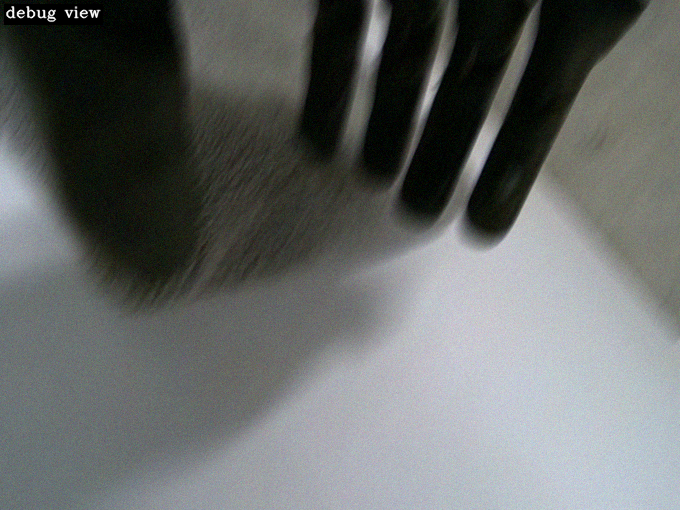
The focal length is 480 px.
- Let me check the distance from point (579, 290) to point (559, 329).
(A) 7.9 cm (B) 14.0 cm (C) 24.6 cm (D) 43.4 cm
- (A) 7.9 cm
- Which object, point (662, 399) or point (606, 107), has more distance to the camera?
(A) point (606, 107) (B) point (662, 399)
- (A) point (606, 107)
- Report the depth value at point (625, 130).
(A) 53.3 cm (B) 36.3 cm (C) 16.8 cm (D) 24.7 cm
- (A) 53.3 cm
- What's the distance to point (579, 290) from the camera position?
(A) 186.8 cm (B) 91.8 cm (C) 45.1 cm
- (C) 45.1 cm
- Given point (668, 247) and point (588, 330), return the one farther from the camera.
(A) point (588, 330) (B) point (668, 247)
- (B) point (668, 247)
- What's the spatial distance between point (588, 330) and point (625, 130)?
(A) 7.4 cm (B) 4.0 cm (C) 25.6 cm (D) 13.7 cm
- (C) 25.6 cm
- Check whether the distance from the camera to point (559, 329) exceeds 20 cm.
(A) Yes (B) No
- (A) Yes
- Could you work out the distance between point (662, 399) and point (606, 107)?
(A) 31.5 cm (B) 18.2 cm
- (A) 31.5 cm
